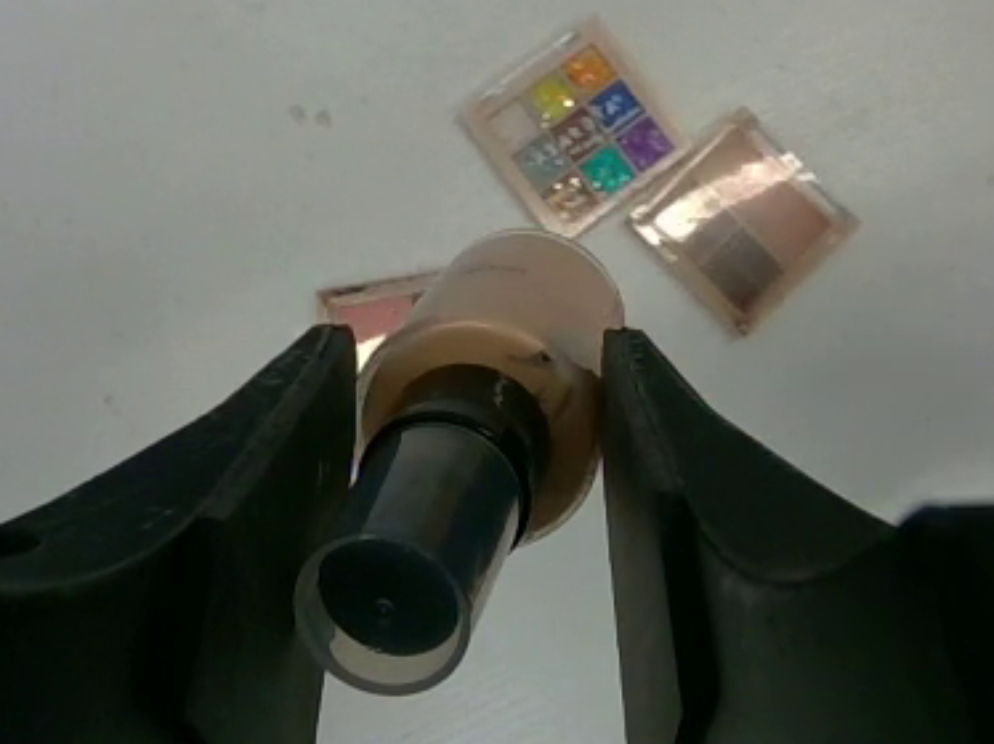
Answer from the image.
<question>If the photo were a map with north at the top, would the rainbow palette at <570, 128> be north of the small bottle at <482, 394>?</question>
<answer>yes</answer>
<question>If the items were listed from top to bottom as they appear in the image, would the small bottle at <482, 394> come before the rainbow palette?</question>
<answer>no</answer>
